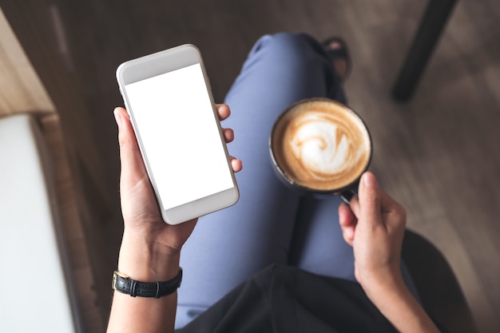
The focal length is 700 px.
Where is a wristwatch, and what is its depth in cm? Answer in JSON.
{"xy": [145, 286], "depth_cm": 57.7}
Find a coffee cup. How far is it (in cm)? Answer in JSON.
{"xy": [320, 148], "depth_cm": 64.9}
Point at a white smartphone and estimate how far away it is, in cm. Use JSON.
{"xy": [179, 132], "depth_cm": 57.7}
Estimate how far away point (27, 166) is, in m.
0.644
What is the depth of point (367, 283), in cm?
63.1
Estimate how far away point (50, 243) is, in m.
0.621
